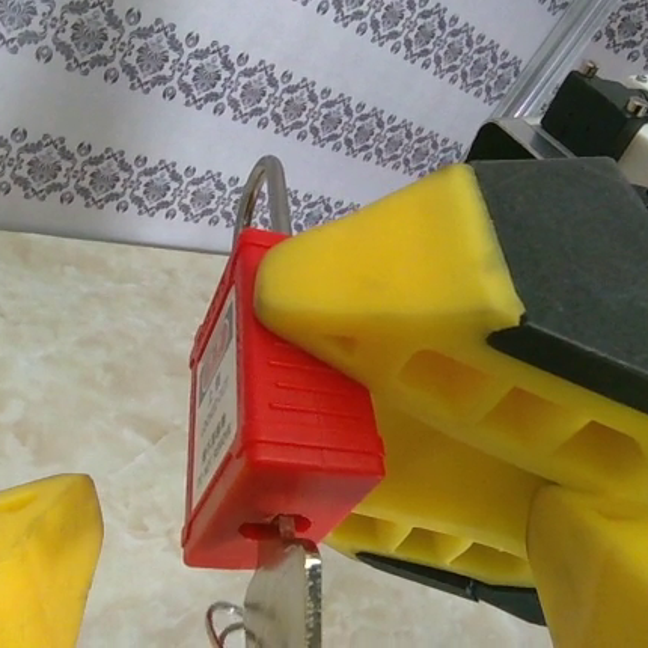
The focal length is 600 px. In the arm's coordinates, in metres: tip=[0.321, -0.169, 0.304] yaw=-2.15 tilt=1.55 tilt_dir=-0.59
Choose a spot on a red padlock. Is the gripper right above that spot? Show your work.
Red padlock: pixel (276, 437)
Spot straight below the gripper: (316, 507)
Error right in the picture ~ -0.015 m
Error up in the picture ~ -0.008 m (measured parallel to the ground, though from here the point appears above the landing spot)
Picture right, in the arm's axes = (cos(yaw), sin(yaw)) = (cos(-2.15), sin(-2.15)) = (-0.547, -0.837)
Picture up, in the arm's axes = (-sin(yaw), cos(yaw)) = (0.837, -0.547)
Move = error right * picture right + error up * picture up = -0.015 * (-0.547, -0.837) + (-0.008) * (0.837, -0.547) = (0.002, 0.017) m
Goal = tip + move = (0.321, -0.169) + (0.002, 0.017) = (0.323, -0.152) m
Length of the move = sqrt(0.002**2 + 0.017**2) = 0.017 m
Lined up (within 0.02 m)? 0.017 < 0.02, so yes
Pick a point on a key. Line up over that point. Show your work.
Key: pixel (285, 606)
Spot straight below the gripper: (316, 507)
Error right in the picture ~ -0.002 m
Error up in the picture ~ -0.014 m
Picture right, in the arm's axes = (cos(yaw), sin(yaw)) = (cos(-2.15), sin(-2.15)) = (-0.547, -0.837)
Picture up, in the arm's axes = (-sin(yaw), cos(yaw)) = (0.837, -0.547)
Move = error right * picture right + error up * picture up = -0.002 * (-0.547, -0.837) + (-0.014) * (0.837, -0.547) = (-0.011, 0.009) m
Goal = tip + move = (0.321, -0.169) + (-0.011, 0.009) = (0.310, -0.160) m
Length of the move = sqrt((-0.011)**2 + 0.009**2) = 0.014 m
Lined up to begin with (within 0.02 m)? 0.014 < 0.02, so yes
